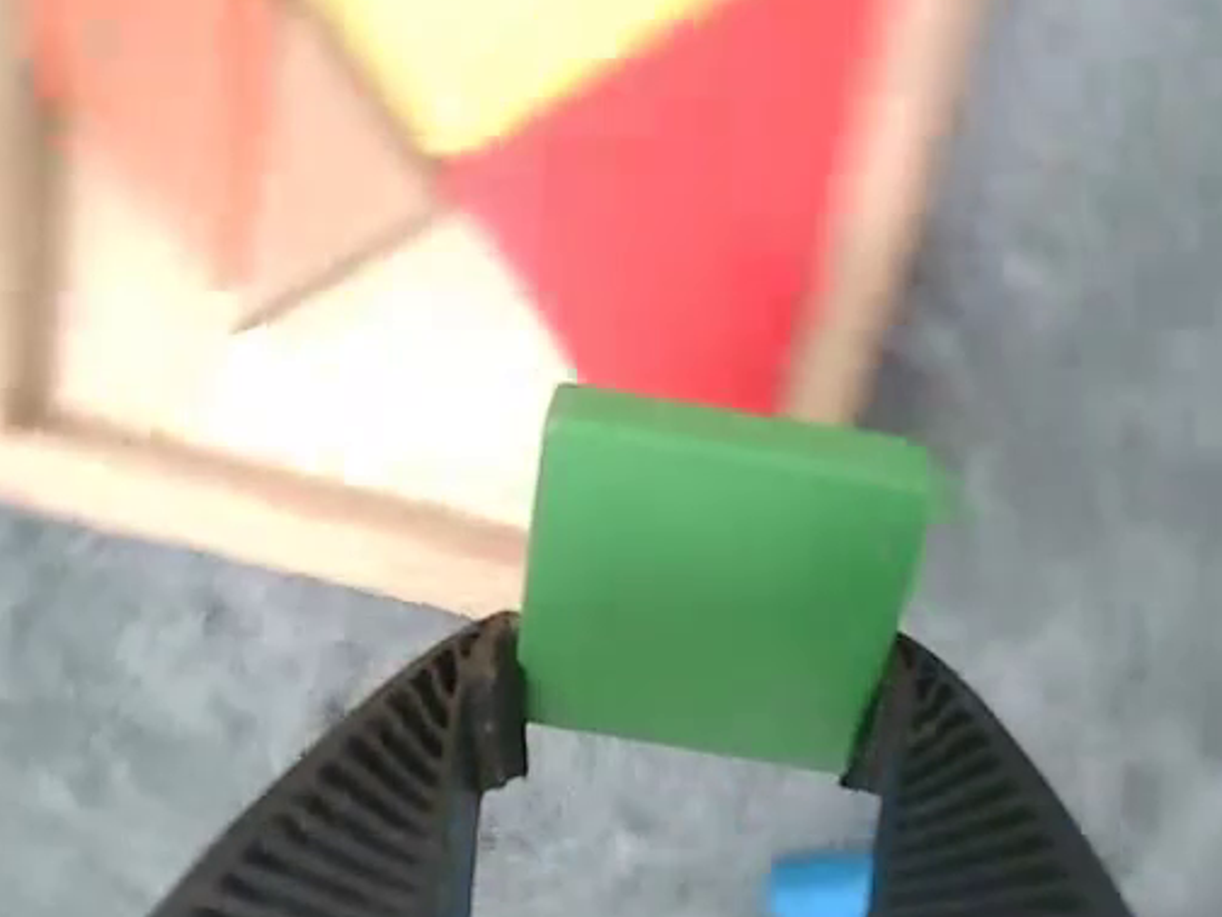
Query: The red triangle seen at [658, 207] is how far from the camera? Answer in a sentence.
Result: I'd estimate 14.3 centimeters.
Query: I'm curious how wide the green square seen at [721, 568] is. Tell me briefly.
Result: Somewhere near 3.7 centimeters.
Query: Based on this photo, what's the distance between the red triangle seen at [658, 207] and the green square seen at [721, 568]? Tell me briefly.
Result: Close to 5.6 centimeters.
